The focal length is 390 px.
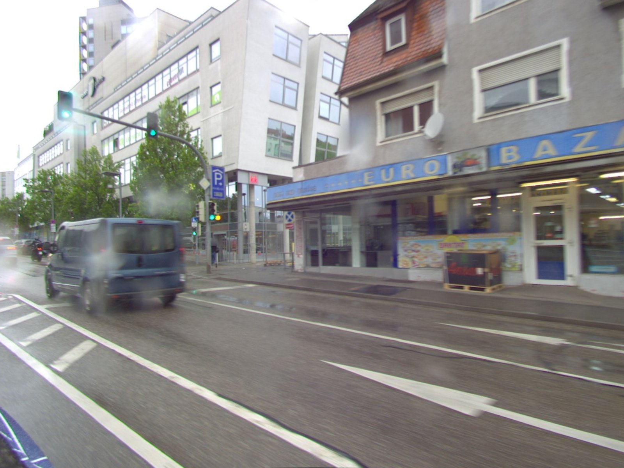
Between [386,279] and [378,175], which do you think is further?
[386,279]

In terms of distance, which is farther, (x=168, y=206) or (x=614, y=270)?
(x=168, y=206)

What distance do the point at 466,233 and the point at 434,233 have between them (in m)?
2.66

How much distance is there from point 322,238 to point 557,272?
796 centimetres

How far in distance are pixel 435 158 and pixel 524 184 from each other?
2.36 m

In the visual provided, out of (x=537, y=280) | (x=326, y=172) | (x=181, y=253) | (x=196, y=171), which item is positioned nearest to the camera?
(x=181, y=253)

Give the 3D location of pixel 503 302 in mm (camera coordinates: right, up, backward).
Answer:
(4985, -1719, -10098)

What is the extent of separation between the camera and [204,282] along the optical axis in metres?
8.19

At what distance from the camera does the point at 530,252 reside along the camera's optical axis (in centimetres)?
989

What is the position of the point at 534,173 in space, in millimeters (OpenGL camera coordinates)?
(4920, 1290, -8526)

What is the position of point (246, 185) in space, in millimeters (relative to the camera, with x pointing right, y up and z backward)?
(-5540, 3993, -33092)

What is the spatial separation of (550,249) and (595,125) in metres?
3.11

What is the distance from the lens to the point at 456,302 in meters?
10.0

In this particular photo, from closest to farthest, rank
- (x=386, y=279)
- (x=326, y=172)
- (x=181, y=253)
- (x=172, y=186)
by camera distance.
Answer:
(x=181, y=253), (x=386, y=279), (x=326, y=172), (x=172, y=186)

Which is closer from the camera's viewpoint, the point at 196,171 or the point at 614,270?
the point at 614,270

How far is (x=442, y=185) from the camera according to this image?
1004cm

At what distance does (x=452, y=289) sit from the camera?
33.5 ft

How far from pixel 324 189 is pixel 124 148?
39739 mm

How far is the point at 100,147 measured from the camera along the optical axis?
165ft

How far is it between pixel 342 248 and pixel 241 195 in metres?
19.6

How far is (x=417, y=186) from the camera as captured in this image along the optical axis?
10.5 m

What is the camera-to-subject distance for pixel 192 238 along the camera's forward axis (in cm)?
859

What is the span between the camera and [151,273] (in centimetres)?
735
